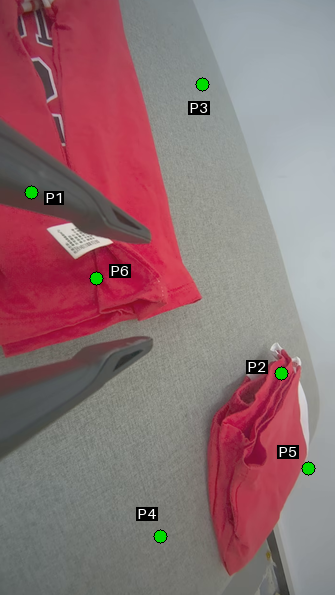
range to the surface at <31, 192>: 2.3 inches
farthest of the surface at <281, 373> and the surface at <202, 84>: the surface at <202, 84>
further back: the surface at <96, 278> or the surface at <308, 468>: the surface at <308, 468>
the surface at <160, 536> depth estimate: 6.6 inches
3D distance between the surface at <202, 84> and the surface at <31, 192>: 15.2 inches
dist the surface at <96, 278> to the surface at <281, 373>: 7.8 inches
